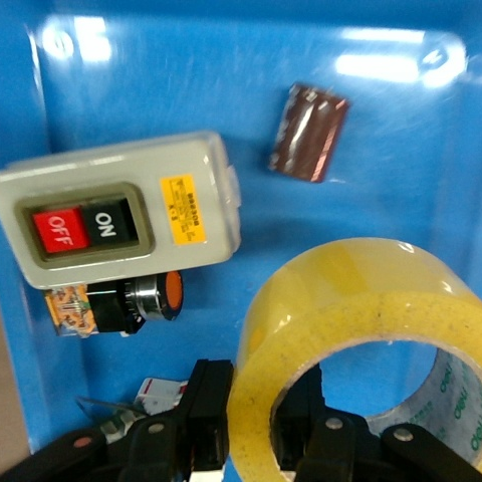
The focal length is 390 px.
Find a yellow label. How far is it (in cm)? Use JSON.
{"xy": [180, 195], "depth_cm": 16.6}
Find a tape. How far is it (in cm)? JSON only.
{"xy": [347, 293], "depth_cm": 10.7}
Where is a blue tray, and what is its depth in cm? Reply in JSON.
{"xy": [439, 77], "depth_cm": 19.8}
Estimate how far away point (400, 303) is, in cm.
10.5
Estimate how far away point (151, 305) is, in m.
0.20
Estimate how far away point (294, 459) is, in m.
0.11
